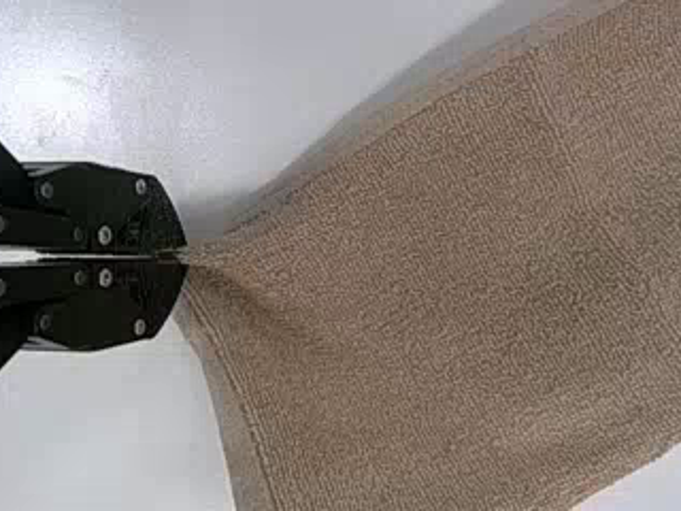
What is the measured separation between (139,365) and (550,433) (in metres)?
0.195

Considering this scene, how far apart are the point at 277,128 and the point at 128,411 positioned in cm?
14.6

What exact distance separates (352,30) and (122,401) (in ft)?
0.631

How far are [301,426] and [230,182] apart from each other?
0.118 metres

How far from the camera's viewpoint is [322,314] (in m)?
0.214

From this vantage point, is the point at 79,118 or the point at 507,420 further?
the point at 507,420

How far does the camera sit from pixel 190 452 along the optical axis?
218 millimetres

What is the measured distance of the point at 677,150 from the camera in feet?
0.675

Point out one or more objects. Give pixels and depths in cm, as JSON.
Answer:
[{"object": "towel", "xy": [520, 267], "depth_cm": 21.6}]

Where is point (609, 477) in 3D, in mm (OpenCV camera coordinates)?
(132, 109, 225)

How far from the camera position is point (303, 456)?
0.715 ft

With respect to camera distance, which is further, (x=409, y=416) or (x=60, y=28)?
(x=409, y=416)

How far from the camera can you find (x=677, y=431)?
22.0 cm

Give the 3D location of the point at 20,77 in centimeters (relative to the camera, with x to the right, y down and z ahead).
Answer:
(-13.2, -7.3, 18.8)

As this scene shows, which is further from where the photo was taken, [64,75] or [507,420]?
[507,420]

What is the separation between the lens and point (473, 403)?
218 millimetres

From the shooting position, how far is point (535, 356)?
8.51 inches

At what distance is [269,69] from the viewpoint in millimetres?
189
